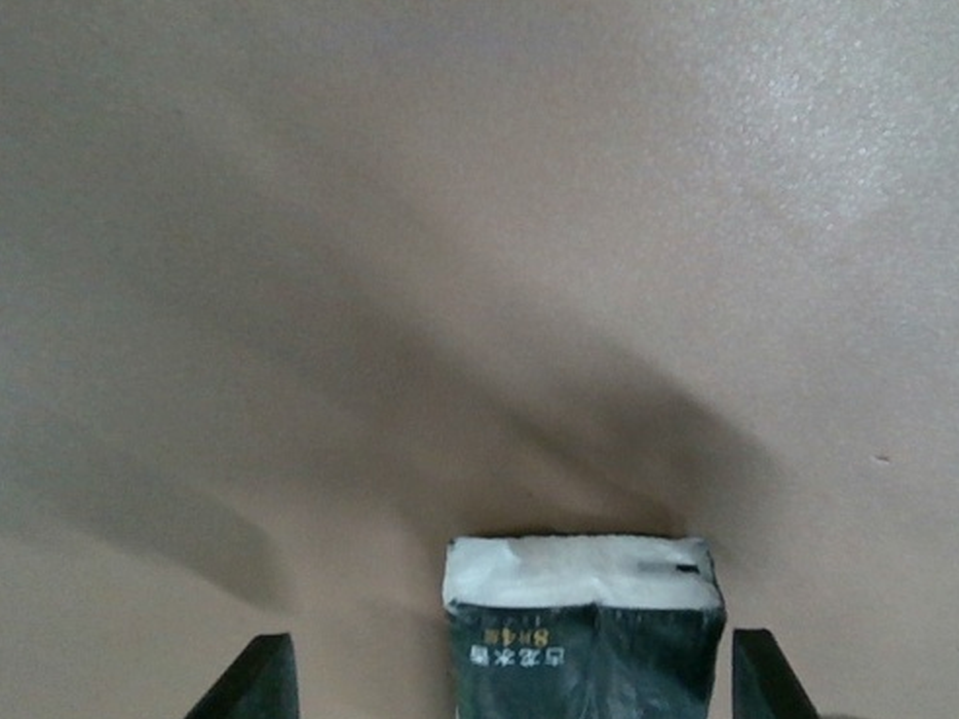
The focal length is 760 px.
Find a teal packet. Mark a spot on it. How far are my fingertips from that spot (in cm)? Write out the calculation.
Where the fingertips would meet: at (514, 645), depth ≈ 16.4 cm
Teal packet: at (583, 636), depth ≈ 13.9 cm
Ahead = object depth − fingertip depth = 13.9 − 16.4 = -2.5 cm
Right of the fingertips ≈ 1.4 cm
Down from the fingertips ≈ -1.1 cm
Total distance = √(ahead² + right² + down²) = √((-2.5)² + 1.4² + (-1.1)²) = 3.1 cm
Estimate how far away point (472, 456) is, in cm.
15.3
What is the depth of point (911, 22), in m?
0.12
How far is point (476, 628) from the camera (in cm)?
13.8
